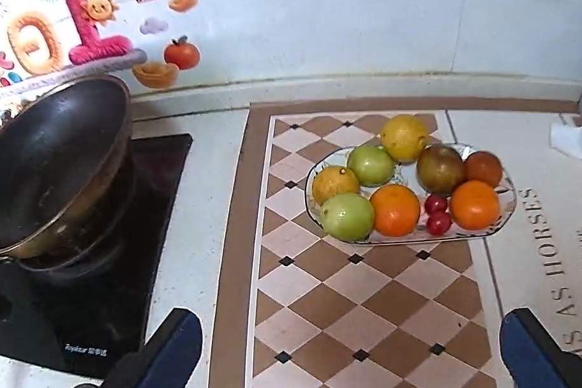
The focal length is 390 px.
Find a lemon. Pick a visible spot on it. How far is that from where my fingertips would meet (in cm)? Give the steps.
Where the fingertips would meet: pixel (348, 301), depth ≈ 13.1 cm
Lemon: pixel (404, 136), depth ≈ 49.0 cm
Ahead = object depth − fingertip depth = 49.0 − 13.1 = 35.9 cm
Right of the fingertips ≈ 7.1 cm
Down from the fingertips ≈ -11.4 cm
Straight-line distance = √(ahead² + right² + down²) = √(35.9² + 7.1² + (-11.4)²) = 38.3 cm
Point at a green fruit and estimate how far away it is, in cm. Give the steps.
Pixel: (347, 214)
Edges: (320, 217), (374, 217)
Apparent size = 374 − 320 = 54 px
Physical size ≈ 6.0 cm
Depth = focal length × physical size ÷ apparent size = 390 × 6.0 ÷ 54 = 43.3 cm
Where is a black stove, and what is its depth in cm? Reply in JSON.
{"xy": [71, 318], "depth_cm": 40.9}
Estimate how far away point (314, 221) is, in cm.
47.4
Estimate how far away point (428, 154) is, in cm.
49.7
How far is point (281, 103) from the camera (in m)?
0.654
